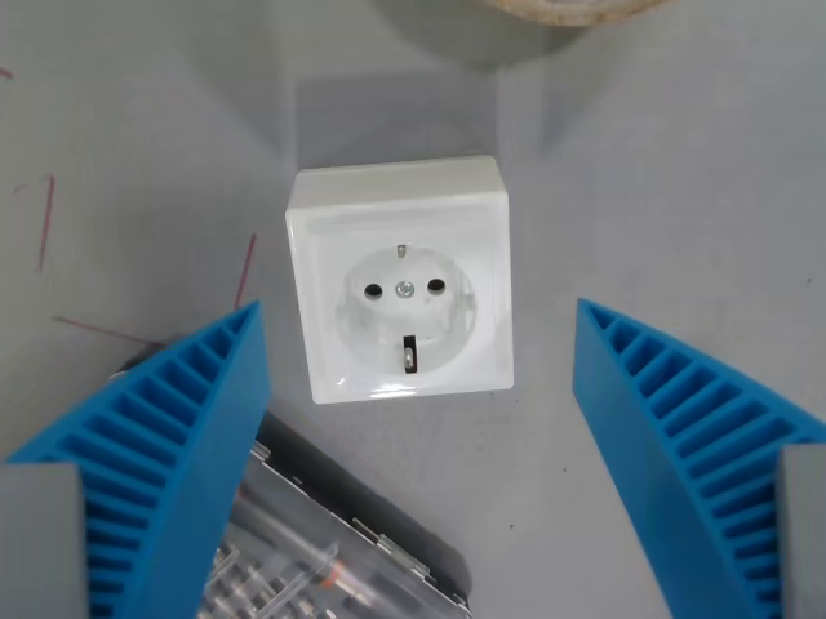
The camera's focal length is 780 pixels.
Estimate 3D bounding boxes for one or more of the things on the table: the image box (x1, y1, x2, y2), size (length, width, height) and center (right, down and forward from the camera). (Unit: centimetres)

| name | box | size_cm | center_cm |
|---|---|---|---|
| white power socket | [287, 157, 514, 404] | [6.1, 6.0, 5.1] | [-0.3, -1.2, 24.2] |

